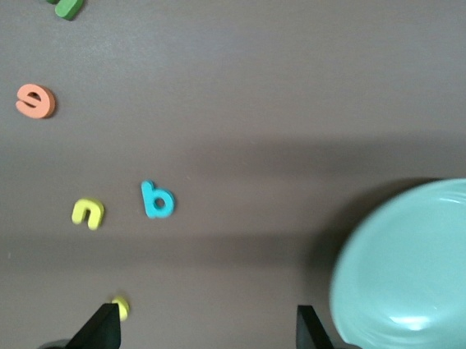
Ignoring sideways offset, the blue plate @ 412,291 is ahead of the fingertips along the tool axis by 135 mm.
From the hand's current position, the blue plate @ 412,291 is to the right.
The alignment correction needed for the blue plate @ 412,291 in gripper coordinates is 186 mm right and 46 mm down.
